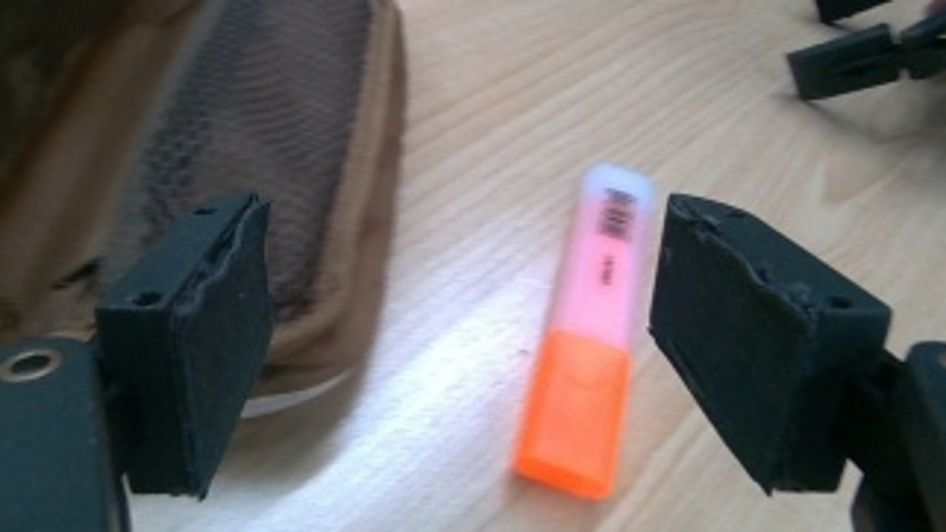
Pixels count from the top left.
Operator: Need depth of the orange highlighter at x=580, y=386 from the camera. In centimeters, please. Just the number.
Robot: 17.1
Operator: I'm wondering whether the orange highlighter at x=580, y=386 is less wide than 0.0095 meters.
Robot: nope
